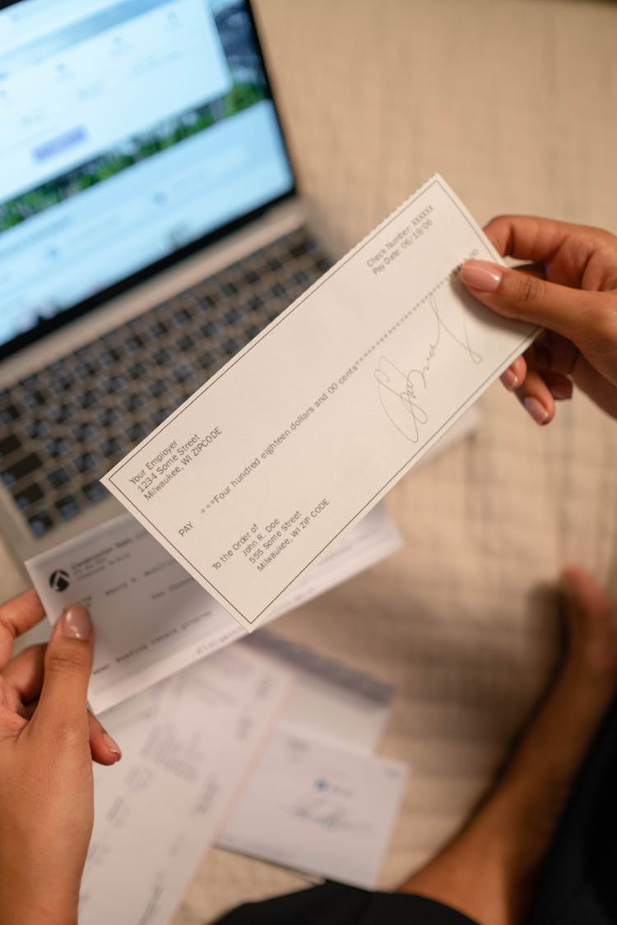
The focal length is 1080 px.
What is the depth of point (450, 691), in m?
0.56
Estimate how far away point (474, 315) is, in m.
0.44
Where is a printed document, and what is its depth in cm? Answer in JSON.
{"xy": [322, 409], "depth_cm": 41.2}
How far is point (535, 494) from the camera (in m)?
0.57
